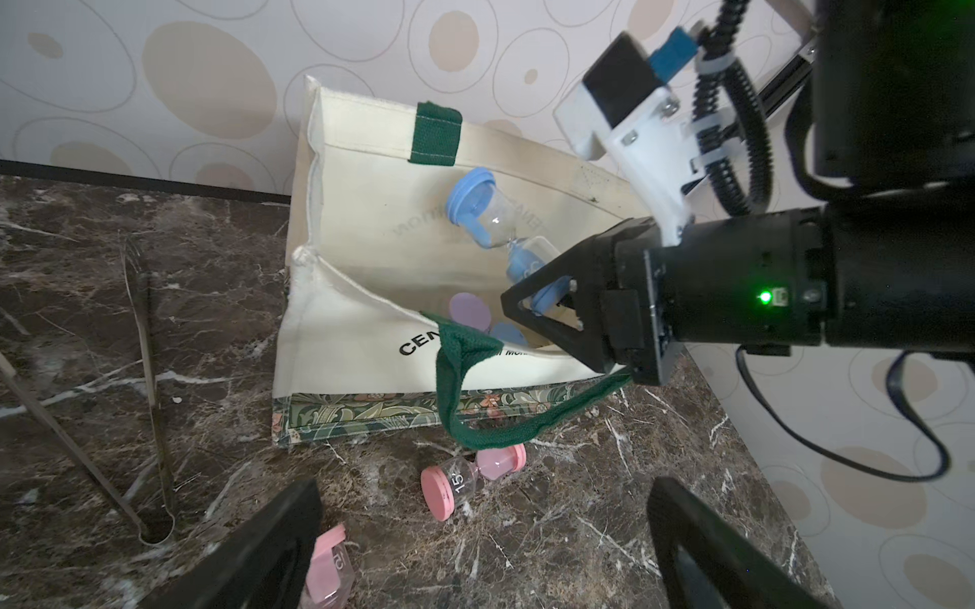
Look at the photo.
Judging by eye, the pink hourglass @ (x=497, y=463) is 34 centimeters from the camera.
In the photo, the pink hourglass @ (x=497, y=463) is found to the right of the gripper.
